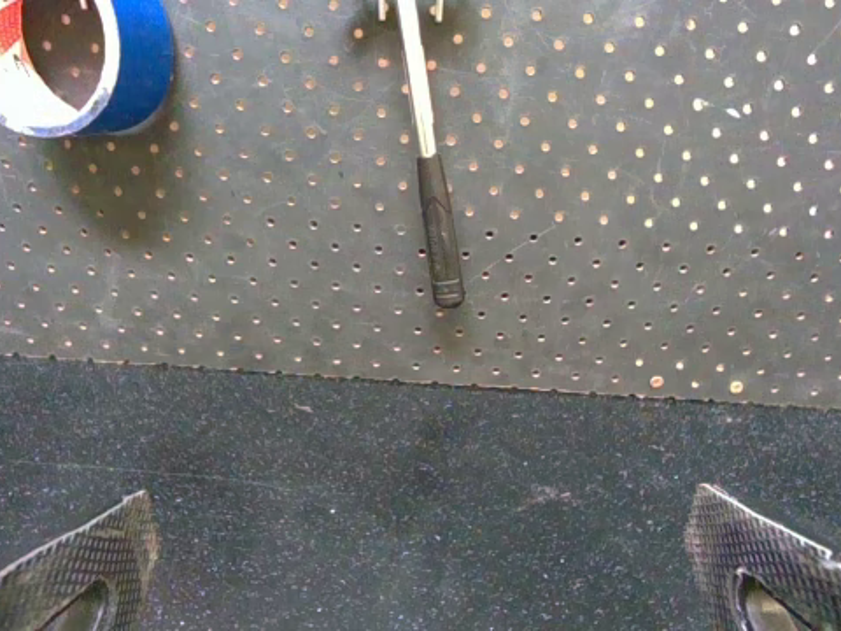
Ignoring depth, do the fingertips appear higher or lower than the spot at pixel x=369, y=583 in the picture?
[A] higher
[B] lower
[A] higher
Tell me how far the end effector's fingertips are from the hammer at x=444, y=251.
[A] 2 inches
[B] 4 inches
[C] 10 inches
[C] 10 inches
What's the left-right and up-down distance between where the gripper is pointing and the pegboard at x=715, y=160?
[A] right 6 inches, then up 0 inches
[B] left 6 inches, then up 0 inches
[A] right 6 inches, then up 0 inches
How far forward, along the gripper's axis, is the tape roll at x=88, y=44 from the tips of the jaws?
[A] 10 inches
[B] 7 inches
[A] 10 inches
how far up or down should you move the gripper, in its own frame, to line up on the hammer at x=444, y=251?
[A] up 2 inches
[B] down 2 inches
[B] down 2 inches
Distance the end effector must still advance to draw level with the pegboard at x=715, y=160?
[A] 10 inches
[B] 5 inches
[A] 10 inches
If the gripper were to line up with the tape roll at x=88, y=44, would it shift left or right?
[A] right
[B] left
[B] left
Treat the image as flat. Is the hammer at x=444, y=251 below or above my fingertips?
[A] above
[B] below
[A] above
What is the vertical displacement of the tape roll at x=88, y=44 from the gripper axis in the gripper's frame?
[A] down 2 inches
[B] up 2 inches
[B] up 2 inches
